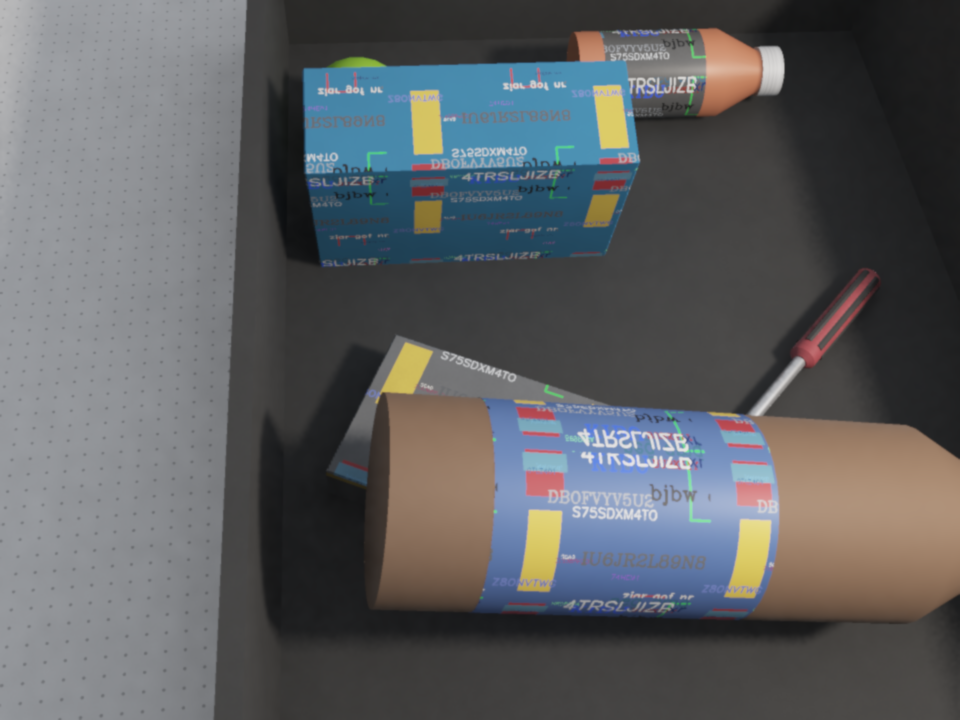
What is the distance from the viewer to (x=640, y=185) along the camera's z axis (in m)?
0.69

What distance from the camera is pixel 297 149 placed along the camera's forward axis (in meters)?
0.69

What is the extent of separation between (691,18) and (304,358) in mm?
358

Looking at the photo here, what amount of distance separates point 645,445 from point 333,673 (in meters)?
0.18

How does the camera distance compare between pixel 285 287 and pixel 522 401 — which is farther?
pixel 285 287

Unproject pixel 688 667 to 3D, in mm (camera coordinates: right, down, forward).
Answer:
(96, 141, 520)

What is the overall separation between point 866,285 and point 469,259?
222 millimetres

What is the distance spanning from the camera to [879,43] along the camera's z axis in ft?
2.40

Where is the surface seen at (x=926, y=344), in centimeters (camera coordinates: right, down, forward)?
(24.8, -0.9, 62.9)

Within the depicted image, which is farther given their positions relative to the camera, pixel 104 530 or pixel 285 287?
pixel 285 287

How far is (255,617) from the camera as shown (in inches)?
16.98

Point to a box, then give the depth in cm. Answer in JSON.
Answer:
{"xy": [467, 160], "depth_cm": 55.1}

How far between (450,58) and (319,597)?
0.38 m

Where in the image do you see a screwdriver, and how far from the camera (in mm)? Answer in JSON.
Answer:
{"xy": [823, 333], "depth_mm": 611}

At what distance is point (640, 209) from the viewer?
67.6 centimetres

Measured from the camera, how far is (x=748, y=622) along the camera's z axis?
53.4 cm

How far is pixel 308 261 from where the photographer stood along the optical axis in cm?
64.4

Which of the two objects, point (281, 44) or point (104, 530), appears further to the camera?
point (281, 44)

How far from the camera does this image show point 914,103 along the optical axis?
0.69m
